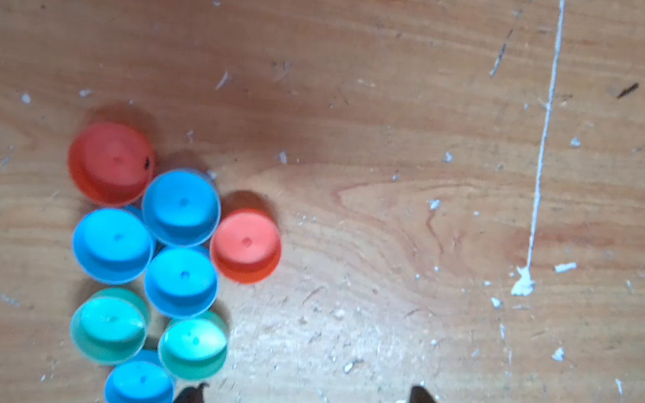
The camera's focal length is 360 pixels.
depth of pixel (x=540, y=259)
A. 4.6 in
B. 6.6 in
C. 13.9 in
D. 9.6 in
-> B.
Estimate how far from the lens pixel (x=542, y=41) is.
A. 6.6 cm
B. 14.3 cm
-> B.
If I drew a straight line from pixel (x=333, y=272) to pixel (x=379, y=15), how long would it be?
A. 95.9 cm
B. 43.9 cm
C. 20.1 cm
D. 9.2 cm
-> D.
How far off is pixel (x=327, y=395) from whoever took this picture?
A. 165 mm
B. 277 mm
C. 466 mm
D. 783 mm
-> A.
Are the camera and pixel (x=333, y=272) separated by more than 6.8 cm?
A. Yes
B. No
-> A.
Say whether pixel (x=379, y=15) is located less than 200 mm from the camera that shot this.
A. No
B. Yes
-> B.
